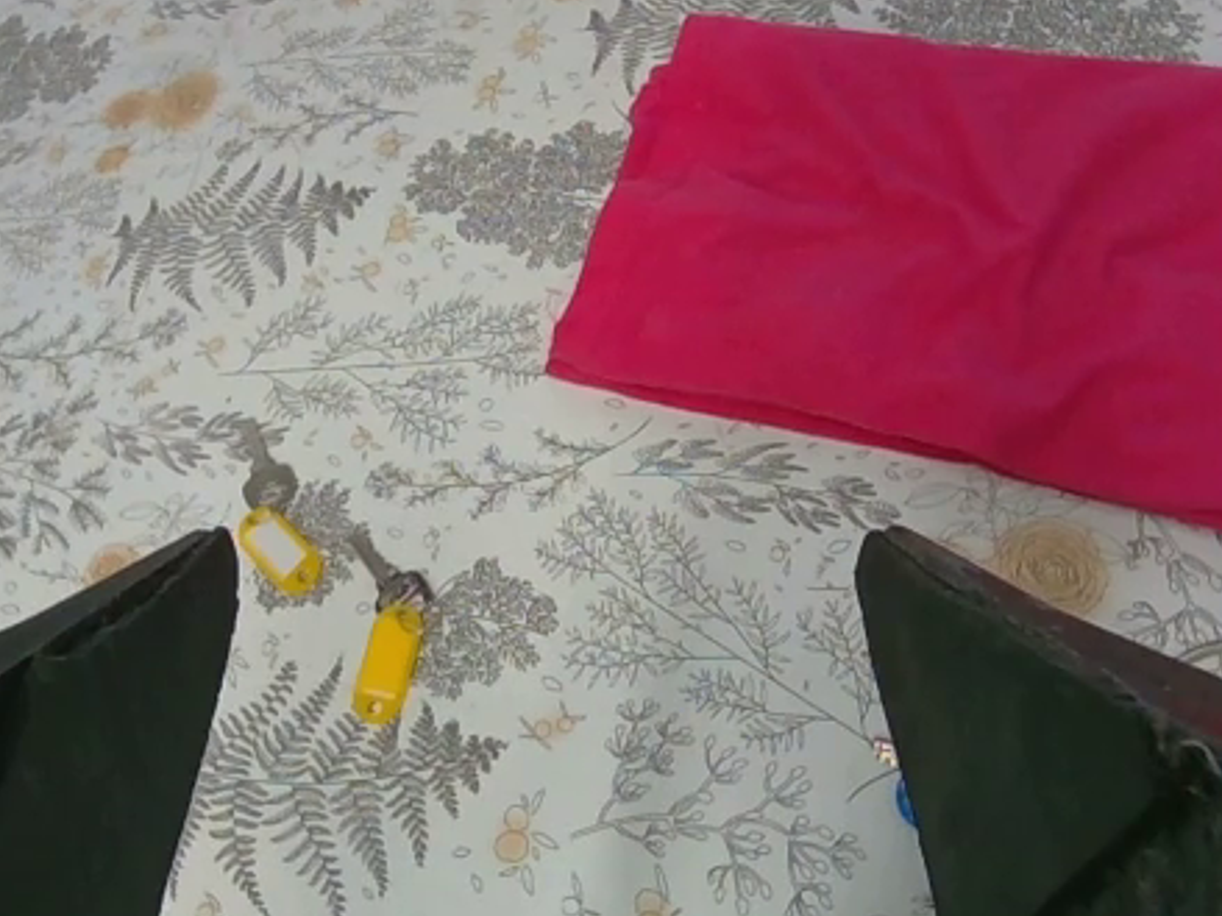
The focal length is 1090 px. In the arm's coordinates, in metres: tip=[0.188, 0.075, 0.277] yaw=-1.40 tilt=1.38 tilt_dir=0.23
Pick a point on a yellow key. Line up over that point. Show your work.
Yellow key: at (393, 644)
Spot straight below the gripper: (770, 829)
Error right in the image ~ -0.145 m
Error up in the image ~ 0.075 m
Image right, in the arm's axes = (cos(yaw), sin(yaw)) = (cos(-1.40), sin(-1.40)) = (0.170, -0.985)
Image up, in the arm's axes = (-sin(yaw), cos(yaw)) = (0.985, 0.170)
Move = error right * image right + error up * image up = -0.145 * (0.170, -0.985) + 0.075 * (0.985, 0.170) = (0.049, 0.156) m
New position = tip + move = (0.188, 0.075) + (0.049, 0.156) = (0.237, 0.231) m
Distance to move = sqrt(0.049**2 + 0.156**2) = 0.164 m
Lined up before moving (within 0.02 m)? 0.164 >= 0.02, so no
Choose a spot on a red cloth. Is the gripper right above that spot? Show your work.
Red cloth: at (1075, 274)
Spot straight below the gripper: (770, 829)
Error right in the image ~ 0.137 m
Error up in the image ~ 0.197 m
Image right, in the arm's axes = (cos(yaw), sin(yaw)) = (cos(-1.40), sin(-1.40)) = (0.170, -0.985)
Image up, in the arm's axes = (-sin(yaw), cos(yaw)) = (0.985, 0.170)
Move = error right * image right + error up * image up = 0.137 * (0.170, -0.985) + 0.197 * (0.985, 0.170) = (0.217, -0.101) m
New position = tip + move = (0.188, 0.075) + (0.217, -0.101) = (0.405, -0.026) m
Distance to move = sqrt(0.217**2 + (-0.101)**2) = 0.239 m
Lined up (within 0.02 m)? 0.239 >= 0.02, so no
